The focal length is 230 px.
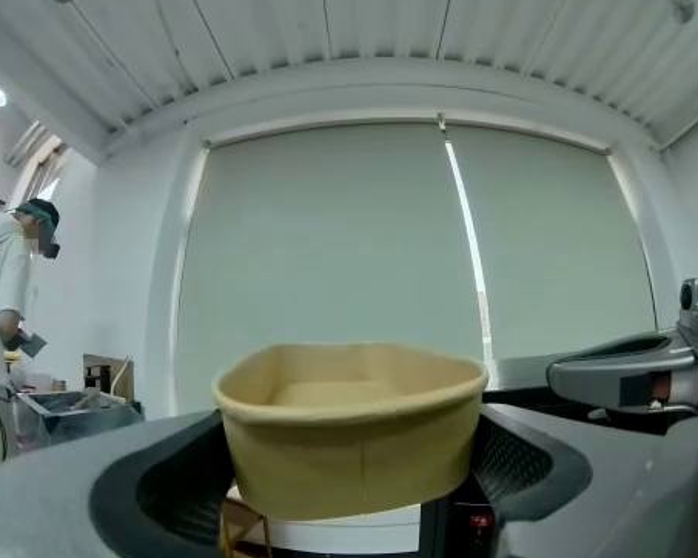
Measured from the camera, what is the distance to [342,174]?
1.38m

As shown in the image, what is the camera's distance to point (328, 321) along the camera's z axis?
1158 millimetres

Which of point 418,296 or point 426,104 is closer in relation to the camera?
point 418,296

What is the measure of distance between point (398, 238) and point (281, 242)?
650 millimetres

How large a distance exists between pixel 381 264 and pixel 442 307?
1.287 ft

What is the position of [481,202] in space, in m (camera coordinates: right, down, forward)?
(0.801, -0.476, 1.286)

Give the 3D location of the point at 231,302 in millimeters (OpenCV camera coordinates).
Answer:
(-653, 126, 1211)

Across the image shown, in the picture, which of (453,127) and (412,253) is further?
(453,127)

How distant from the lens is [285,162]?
1.43 meters

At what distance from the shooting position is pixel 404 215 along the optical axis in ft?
4.22

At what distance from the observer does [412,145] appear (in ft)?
4.65

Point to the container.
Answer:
[350, 426]

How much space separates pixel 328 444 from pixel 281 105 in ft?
6.12

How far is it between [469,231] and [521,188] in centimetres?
57.3

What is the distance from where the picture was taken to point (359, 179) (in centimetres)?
136.2

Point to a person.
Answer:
[0, 296]

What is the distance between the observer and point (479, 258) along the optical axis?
119.9cm

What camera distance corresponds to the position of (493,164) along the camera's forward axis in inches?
53.46
